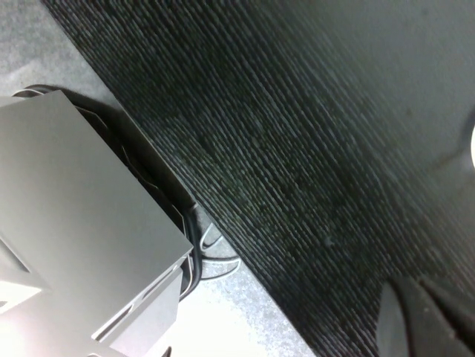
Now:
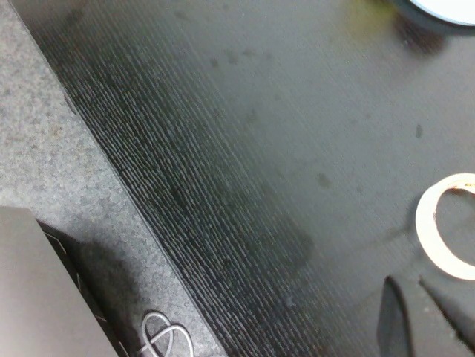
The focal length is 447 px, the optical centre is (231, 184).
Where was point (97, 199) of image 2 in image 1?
hidden
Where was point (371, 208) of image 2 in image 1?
[420, 133]
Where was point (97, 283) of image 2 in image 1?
[143, 151]
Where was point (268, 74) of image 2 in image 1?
out of view
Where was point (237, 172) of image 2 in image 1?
[266, 109]
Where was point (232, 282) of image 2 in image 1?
[270, 228]
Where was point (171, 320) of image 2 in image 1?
hidden
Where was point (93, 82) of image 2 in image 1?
[91, 15]
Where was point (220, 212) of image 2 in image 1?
[252, 156]
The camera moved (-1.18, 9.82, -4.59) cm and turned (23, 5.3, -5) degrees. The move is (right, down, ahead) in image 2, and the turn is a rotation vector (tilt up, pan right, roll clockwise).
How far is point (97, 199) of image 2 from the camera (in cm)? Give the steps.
Match in image 1: hidden, so can't triangulate
Estimated depth ~ 119.9 cm
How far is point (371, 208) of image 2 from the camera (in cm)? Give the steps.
Match in image 1: (420, 133)
Lens distortion: small
Corrected for the turn = (420, 133) rotated by (-23, -5.3, 5) degrees = (375, 330)
Parallax in y = 330 - 208 = 122 px
Pixels from centre = 330 - 184 = 146 px
Depth = (focal length * move down - pixels from centre * move ahead) / parallax = (447 * 9.82 - 146 * (-4.59)) / 122 = (4389.54 - (-670.14)) / 122 = 5059.68 / 122 = 41.5 cm
